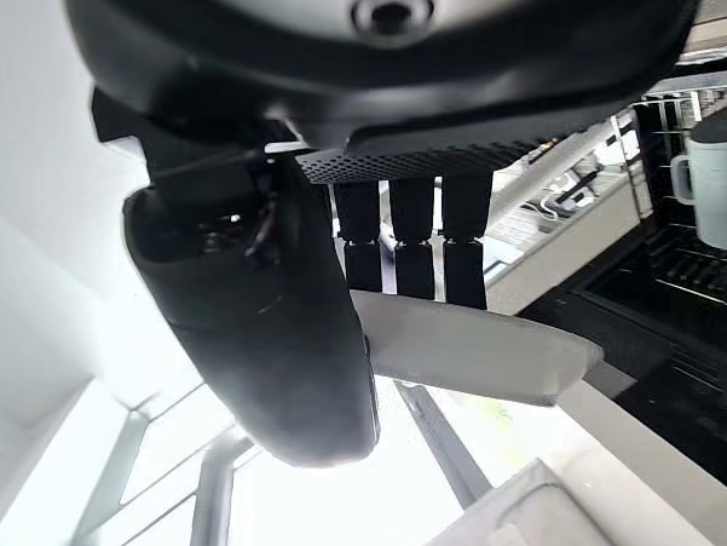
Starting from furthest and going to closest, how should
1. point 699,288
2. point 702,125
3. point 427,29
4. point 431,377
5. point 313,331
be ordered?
point 699,288 > point 702,125 > point 431,377 > point 313,331 > point 427,29

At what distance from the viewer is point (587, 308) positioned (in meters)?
0.49

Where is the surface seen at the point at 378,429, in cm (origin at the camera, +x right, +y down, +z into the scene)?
(0.4, 4.0, 9.2)

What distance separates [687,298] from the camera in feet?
1.37

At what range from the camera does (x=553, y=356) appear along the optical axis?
110 mm

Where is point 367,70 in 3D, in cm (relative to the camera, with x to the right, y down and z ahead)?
(0.0, -2.3, 4.3)

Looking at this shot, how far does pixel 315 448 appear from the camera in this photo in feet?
0.27

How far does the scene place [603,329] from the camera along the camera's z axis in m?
0.45

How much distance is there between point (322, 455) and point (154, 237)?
6.0 centimetres

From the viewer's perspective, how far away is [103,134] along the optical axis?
0.164 feet

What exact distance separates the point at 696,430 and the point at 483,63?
16.34 inches

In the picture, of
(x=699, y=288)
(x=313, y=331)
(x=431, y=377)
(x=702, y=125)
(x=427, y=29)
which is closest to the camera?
(x=427, y=29)

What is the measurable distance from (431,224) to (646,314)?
0.42 m

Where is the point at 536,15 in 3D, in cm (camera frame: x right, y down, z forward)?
(1.9, -2.8, 4.1)

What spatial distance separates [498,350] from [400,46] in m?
0.09

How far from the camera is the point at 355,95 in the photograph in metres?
0.04

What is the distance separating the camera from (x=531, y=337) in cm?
10.8

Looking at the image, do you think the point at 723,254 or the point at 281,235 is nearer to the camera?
the point at 281,235

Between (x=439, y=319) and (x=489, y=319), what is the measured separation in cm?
1.5

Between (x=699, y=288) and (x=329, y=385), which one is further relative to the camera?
(x=699, y=288)

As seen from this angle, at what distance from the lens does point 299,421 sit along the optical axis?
0.246ft

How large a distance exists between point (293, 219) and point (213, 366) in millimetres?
29
